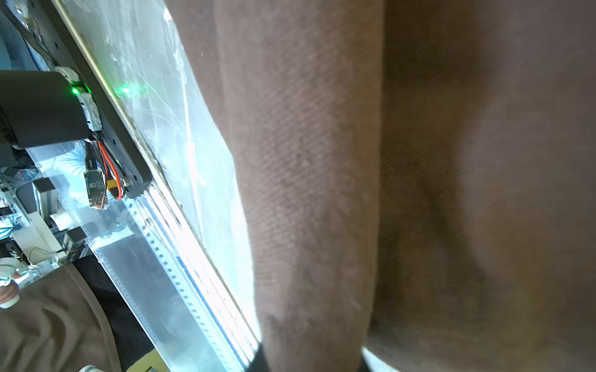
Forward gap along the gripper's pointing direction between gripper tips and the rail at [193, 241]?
roughly 0.121 meters
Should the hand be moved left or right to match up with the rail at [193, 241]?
left
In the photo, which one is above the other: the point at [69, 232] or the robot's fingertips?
the point at [69, 232]
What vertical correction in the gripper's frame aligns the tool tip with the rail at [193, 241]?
down by 0.068 meters
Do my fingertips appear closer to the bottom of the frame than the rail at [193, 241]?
yes
